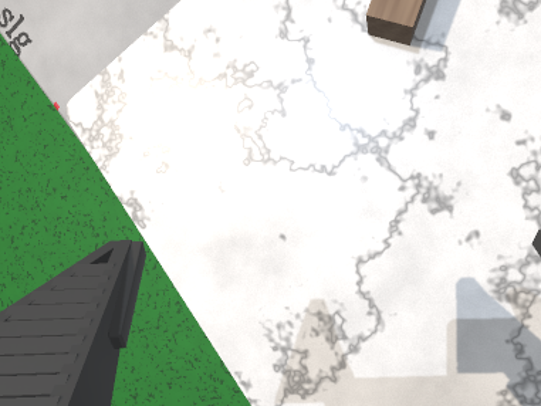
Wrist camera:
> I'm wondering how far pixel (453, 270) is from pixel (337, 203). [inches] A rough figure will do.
Somewhere around 3 in.
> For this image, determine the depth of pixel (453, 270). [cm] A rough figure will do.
25 cm from the camera.
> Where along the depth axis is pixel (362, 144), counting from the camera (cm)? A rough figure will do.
Estimated at 26 cm.
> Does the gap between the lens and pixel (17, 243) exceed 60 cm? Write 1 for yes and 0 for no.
1
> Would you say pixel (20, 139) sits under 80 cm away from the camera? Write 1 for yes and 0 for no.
0
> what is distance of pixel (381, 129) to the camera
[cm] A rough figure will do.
Close to 26 cm.
